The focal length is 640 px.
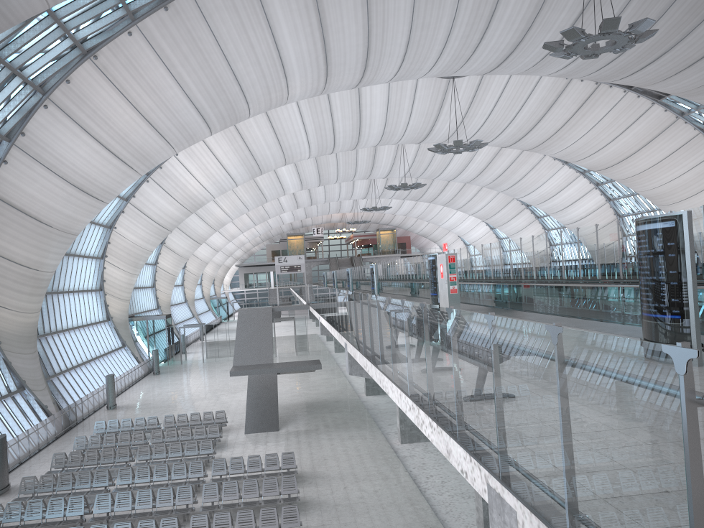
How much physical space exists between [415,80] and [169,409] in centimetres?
2622

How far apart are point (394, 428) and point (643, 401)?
81.4 ft

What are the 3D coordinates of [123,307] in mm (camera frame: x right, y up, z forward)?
(-17138, -3229, 47693)

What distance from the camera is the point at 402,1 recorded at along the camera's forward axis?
26707 millimetres

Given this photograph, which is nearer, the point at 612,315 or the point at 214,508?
the point at 612,315

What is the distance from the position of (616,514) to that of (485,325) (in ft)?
5.46

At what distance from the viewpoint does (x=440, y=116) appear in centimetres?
4697

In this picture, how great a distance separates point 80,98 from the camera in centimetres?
2496

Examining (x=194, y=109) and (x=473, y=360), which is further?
(x=194, y=109)

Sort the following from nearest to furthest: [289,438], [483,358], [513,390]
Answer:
[513,390] → [483,358] → [289,438]

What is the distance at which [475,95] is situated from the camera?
45.1 meters

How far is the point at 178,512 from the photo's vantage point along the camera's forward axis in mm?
16757

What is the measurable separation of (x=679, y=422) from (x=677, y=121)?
1994 inches

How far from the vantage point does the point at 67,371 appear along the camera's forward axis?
113 ft

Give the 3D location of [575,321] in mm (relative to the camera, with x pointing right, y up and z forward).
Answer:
(4569, -1173, 13007)

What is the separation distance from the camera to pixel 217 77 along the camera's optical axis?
27356 millimetres

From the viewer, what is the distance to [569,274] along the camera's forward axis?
16783mm

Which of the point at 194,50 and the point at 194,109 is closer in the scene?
the point at 194,50

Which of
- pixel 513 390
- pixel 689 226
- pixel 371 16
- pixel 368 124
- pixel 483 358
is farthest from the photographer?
pixel 368 124

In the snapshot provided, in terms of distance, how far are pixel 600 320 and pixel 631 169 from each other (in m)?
44.0

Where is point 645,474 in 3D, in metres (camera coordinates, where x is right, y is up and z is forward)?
(1.09, -0.78, 2.36)

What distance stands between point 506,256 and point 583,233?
561 cm

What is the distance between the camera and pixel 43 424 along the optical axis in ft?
88.4
